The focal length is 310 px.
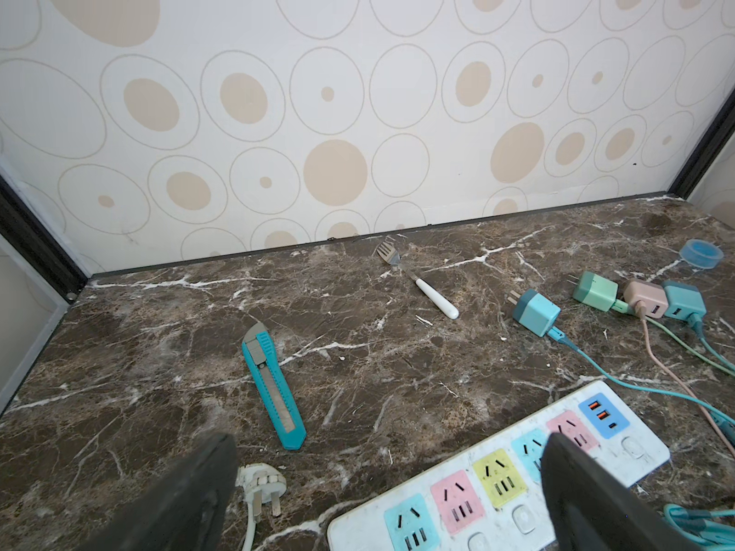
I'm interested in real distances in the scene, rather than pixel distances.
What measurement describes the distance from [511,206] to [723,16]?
40.5cm

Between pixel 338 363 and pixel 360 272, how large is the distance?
6.07 inches

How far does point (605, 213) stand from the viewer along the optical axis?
22.67 inches

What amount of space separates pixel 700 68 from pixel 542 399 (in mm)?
633

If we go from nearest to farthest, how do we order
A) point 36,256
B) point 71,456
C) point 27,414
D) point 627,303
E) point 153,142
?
point 71,456 < point 27,414 < point 627,303 < point 153,142 < point 36,256

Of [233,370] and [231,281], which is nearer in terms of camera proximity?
[233,370]

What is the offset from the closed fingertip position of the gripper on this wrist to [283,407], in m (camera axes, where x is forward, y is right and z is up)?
(0.240, -0.093, -0.080)

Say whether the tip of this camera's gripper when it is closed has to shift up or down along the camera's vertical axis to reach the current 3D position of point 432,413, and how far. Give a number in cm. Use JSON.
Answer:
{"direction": "down", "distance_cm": 8.7}

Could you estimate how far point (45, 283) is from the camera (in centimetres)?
48.9

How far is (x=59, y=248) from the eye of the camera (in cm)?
49.0

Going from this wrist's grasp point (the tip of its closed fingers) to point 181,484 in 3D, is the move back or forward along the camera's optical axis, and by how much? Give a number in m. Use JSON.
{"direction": "back", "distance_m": 0.019}

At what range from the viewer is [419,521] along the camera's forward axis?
9.36 inches

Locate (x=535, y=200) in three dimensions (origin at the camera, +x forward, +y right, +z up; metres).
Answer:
(0.622, 0.352, 0.146)

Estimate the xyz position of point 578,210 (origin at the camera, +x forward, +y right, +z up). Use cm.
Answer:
(58.5, 42.0, 12.0)

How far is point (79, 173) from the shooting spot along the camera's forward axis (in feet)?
1.451

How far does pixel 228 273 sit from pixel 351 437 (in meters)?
0.311

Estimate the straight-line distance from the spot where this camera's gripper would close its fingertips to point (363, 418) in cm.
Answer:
25.0

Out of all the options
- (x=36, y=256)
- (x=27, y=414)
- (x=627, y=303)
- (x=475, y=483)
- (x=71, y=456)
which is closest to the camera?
(x=475, y=483)

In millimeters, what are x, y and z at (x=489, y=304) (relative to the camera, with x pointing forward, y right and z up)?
(428, 174, -39)

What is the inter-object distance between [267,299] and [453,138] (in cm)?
38.7

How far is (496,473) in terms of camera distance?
25.7cm

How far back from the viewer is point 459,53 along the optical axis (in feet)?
1.433

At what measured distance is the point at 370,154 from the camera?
0.505 m

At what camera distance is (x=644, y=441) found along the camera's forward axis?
0.873 ft

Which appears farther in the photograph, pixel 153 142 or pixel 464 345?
pixel 153 142

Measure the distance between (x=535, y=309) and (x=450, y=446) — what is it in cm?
18.7

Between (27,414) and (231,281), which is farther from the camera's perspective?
(231,281)
